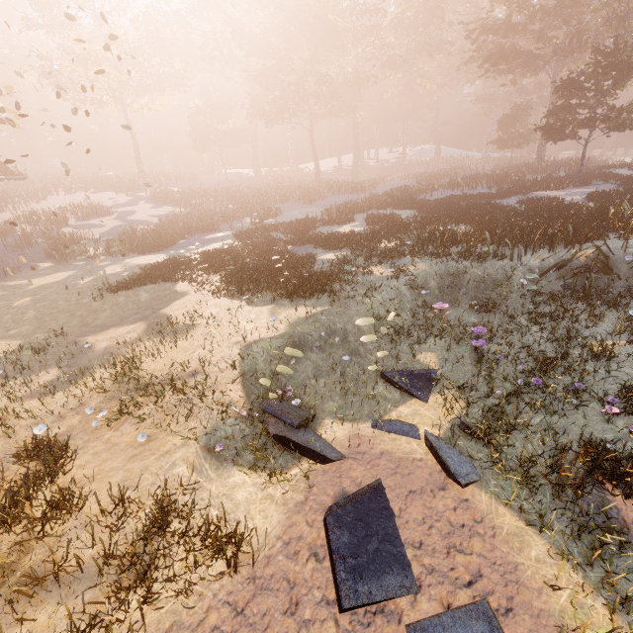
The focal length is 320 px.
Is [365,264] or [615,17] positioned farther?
[615,17]

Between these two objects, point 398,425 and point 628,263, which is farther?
point 628,263

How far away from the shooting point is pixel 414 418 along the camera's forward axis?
699 centimetres

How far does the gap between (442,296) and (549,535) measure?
8.72 meters

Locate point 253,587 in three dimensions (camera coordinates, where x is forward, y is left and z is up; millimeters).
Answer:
(4547, 902, -3886)

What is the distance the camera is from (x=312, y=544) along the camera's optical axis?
496 cm

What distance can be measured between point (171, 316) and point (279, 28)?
145 ft

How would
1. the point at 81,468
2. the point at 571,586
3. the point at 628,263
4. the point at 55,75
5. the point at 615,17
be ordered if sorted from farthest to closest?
the point at 55,75, the point at 615,17, the point at 628,263, the point at 81,468, the point at 571,586

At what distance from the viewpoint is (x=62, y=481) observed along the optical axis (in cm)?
645

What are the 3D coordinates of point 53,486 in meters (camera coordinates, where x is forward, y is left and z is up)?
(6.37, 5.29, -3.41)

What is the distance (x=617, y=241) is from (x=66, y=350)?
2115 cm

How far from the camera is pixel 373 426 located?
6.92 m

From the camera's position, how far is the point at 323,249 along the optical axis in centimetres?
1759

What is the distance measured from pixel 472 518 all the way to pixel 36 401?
1083cm

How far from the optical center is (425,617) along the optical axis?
3988 millimetres

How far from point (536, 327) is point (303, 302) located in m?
7.35

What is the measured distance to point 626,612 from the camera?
3.82 m

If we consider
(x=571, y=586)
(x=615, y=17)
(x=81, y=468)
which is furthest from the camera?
(x=615, y=17)

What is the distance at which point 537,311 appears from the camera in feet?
33.4

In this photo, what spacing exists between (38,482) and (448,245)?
52.8ft

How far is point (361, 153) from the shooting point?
77.3m

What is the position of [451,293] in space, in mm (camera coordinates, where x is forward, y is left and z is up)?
(12219, -5212, 897)

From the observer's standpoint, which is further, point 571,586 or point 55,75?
point 55,75
